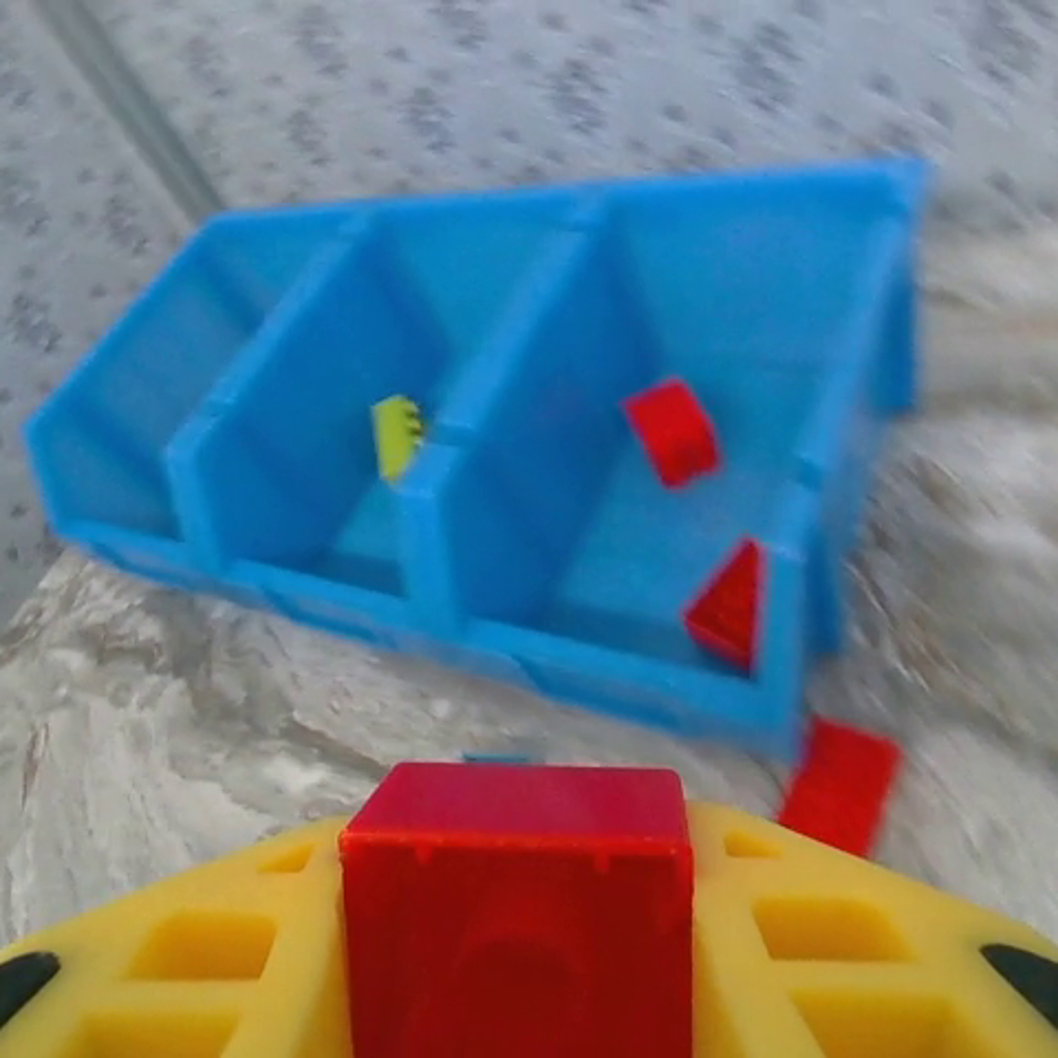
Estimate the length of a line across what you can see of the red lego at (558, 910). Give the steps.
Real span ≈ 2.8 cm
Edges: (344, 910), (691, 910)
Span in the image = 691 − 344 = 347 px
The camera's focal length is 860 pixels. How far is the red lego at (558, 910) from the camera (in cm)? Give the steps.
Depth = focal length × real span / span in the image = 860 × 2.8 / 347 = 6.9 cm
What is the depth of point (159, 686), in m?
0.50
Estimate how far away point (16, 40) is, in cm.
61.1
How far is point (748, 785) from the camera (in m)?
0.34
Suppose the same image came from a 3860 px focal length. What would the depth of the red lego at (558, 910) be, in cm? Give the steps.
Depth = focal length × real span / span in the image = 3860 × 2.8 / 347 = 31.1 cm
